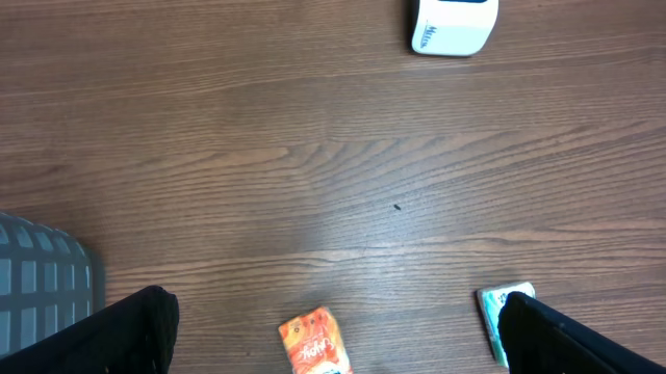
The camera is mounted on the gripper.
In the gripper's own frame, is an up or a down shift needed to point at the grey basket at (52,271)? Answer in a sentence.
To aim directly at the grey basket at (52,271), the end effector must shift, in its own frame, down.
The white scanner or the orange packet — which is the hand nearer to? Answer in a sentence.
Of the orange packet and the white scanner, the fingertips are closer to the orange packet.
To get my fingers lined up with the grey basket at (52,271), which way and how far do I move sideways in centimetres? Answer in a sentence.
Measured sideways from the fingers, the position of the grey basket is 22.0 cm to the left.
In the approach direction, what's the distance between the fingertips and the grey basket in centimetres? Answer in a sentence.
Projected onto the approach axis, the distance from the fingertips to the grey basket comes to 13.4 cm.
